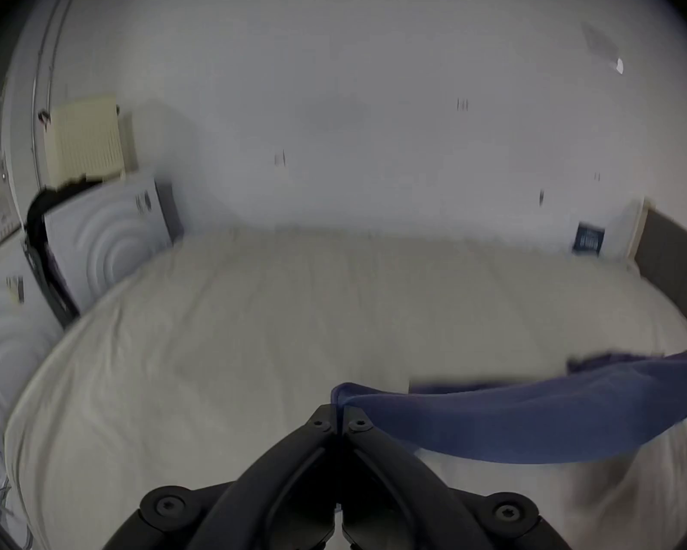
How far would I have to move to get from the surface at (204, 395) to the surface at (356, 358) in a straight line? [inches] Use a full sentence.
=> The Euclidean distance from the surface at (204, 395) to the surface at (356, 358) measures 8.8 in.
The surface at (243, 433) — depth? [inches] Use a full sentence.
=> Along the camera's viewing axis, the surface at (243, 433) is 9.2 in out.
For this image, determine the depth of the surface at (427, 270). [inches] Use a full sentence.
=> The camera sees the surface at (427, 270) at a depth of 22.0 in.
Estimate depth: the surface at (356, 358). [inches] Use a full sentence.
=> From the lens, the surface at (356, 358) is about 13.1 in away.
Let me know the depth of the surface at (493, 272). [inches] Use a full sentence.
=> As far as I can tell, the surface at (493, 272) is 21.6 in from the camera.
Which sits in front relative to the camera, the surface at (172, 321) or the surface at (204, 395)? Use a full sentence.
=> Measured from the camera, the closer of the surface at (172, 321) and the surface at (204, 395) is the surface at (204, 395).
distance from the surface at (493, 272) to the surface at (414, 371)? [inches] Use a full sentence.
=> Measured in 3D, the distance from the surface at (493, 272) to the surface at (414, 371) is 15.6 in.
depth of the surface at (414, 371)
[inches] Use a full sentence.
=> The distance between the lens and the surface at (414, 371) is 12.1 in.
